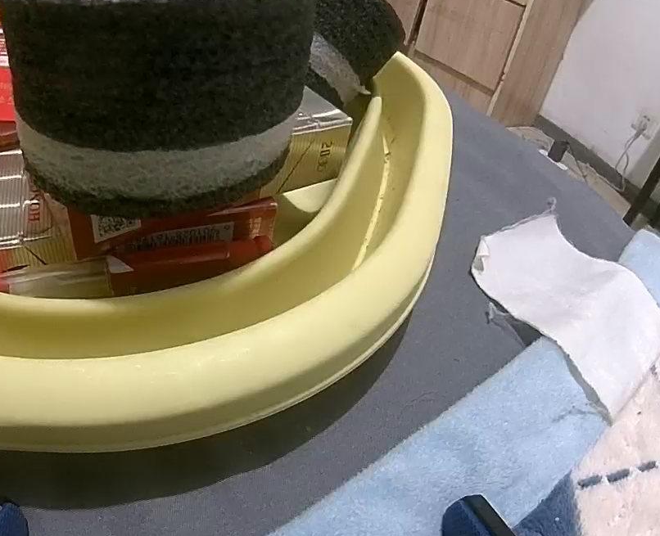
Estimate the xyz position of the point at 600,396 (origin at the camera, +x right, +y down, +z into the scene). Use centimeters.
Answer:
(10.6, 4.3, 17.1)

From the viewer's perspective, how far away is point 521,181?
0.279 metres

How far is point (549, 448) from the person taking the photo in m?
0.154

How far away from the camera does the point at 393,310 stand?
0.139m

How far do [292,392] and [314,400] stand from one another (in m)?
0.038

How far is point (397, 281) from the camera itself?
0.466ft

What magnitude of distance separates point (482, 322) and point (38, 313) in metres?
0.157

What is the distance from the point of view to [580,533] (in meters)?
0.140

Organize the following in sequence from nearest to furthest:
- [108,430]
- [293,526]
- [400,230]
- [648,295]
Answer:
[108,430] < [293,526] < [400,230] < [648,295]

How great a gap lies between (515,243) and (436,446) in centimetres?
12.4

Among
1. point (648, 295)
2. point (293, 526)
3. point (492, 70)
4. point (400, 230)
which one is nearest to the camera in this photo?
point (293, 526)

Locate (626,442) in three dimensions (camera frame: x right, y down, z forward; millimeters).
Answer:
(124, 62, 172)

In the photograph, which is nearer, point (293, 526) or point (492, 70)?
point (293, 526)

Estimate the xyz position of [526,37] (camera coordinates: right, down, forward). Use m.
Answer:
(0.658, -0.756, 1.441)

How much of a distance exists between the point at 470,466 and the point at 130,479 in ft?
0.322

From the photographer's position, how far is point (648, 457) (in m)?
0.171

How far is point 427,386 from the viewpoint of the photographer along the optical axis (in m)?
0.167

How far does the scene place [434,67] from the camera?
1.650 meters

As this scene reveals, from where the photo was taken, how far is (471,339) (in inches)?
7.35

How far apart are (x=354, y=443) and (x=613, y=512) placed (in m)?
0.104

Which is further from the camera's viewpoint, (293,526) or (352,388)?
(352,388)

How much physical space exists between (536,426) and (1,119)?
0.723 feet

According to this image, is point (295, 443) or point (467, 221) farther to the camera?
point (467, 221)
